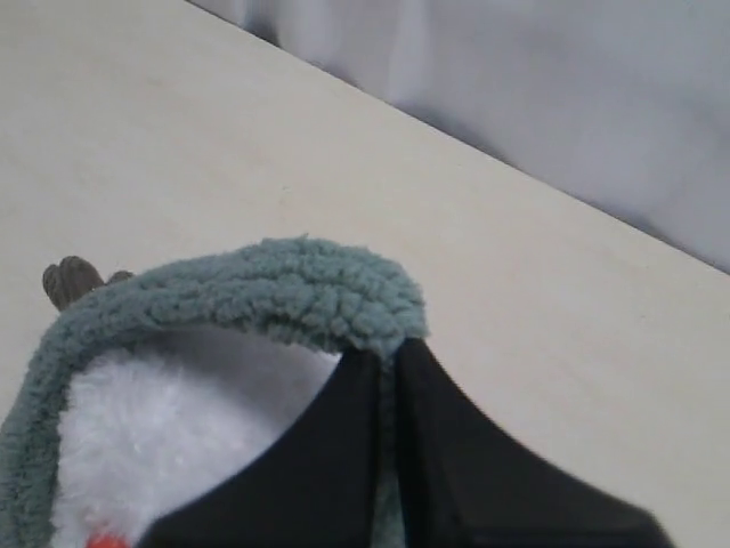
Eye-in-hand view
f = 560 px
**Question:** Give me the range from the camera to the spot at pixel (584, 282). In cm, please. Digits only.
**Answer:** 45.6

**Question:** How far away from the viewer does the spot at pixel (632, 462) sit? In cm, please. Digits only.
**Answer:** 36.9

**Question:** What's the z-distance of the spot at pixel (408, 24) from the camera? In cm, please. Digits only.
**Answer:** 49.2

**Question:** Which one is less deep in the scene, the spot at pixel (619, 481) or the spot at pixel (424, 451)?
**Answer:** spot at pixel (424, 451)

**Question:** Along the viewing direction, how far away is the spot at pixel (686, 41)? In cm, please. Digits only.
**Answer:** 37.7

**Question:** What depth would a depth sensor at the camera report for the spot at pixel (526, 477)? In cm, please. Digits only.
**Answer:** 6.5

